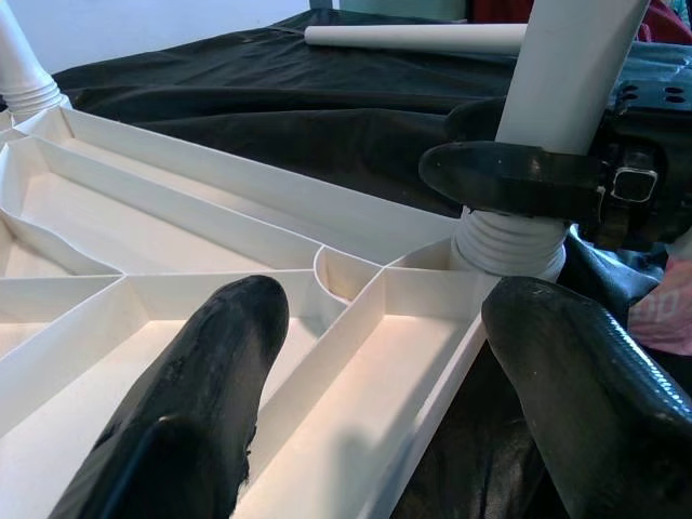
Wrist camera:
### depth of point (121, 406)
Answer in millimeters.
Its depth is about 61 millimeters.

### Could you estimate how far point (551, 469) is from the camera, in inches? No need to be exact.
Its depth is about 3 inches.

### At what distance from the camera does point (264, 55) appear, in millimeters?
585 millimeters from the camera.

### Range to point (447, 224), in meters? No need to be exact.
It's 0.22 meters away.

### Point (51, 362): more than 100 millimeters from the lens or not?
yes

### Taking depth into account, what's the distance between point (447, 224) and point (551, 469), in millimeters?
156 millimeters or so.

